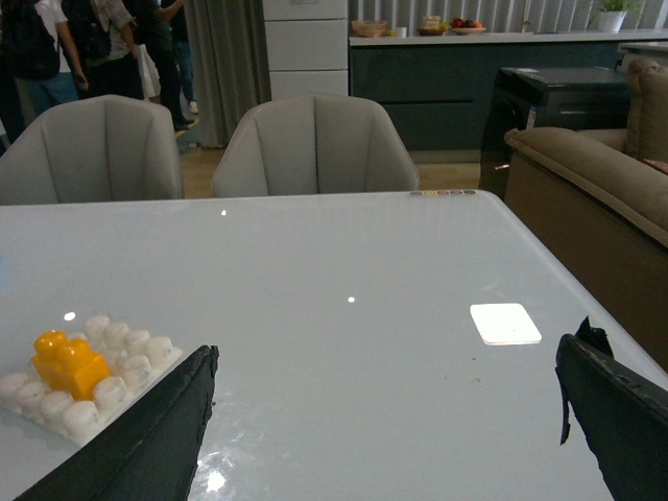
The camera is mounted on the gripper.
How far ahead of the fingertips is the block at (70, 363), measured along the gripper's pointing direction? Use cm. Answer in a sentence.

Moving straight along its axis, the tool tip reaches the level of the block at (70, 363) after 20.3cm.

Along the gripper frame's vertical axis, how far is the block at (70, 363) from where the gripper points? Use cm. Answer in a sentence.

The TCP, moving up or down in the end effector's frame to center on the block at (70, 363), needs to go 20.8cm down.

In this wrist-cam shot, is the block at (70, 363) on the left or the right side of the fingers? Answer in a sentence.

To reach the block at (70, 363), the hand has to go left.

